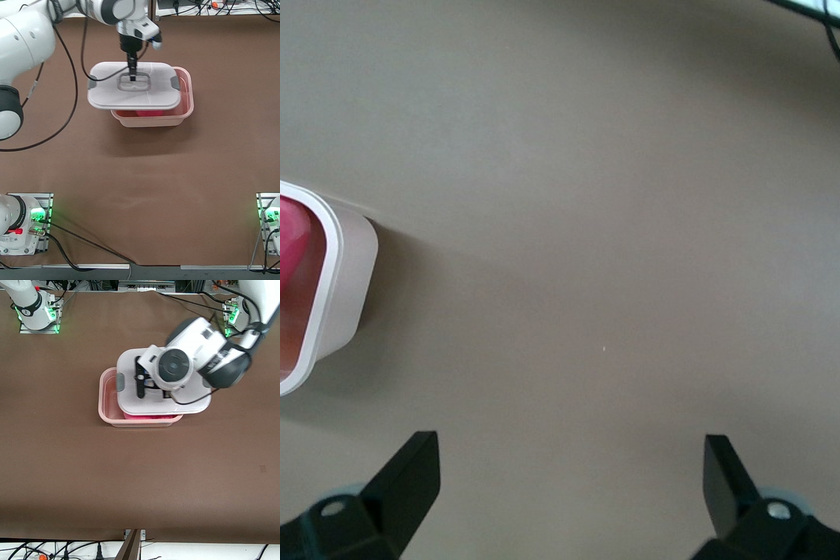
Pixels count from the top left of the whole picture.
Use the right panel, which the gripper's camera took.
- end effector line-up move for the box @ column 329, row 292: left by 278 mm, then up by 13 mm
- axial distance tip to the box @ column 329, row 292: 315 mm
